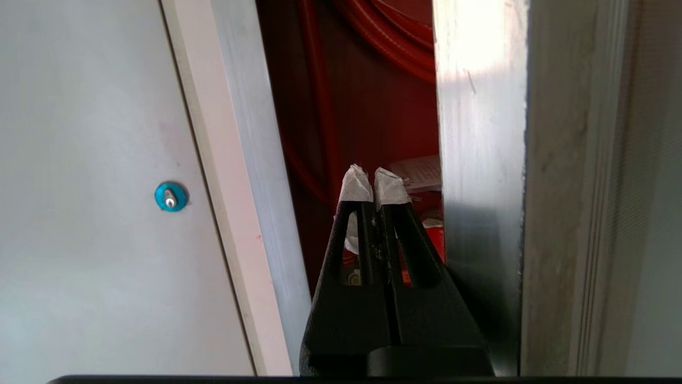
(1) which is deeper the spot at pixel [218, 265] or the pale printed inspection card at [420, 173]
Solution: The spot at pixel [218, 265]
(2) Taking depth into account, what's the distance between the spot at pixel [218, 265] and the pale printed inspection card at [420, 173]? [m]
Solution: 0.380 m
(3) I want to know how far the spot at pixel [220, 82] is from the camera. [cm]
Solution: 47.9 cm
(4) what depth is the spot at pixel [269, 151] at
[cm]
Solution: 32.2 cm
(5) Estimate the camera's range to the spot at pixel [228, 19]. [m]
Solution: 0.289 m
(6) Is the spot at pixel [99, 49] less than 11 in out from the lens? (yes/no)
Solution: No
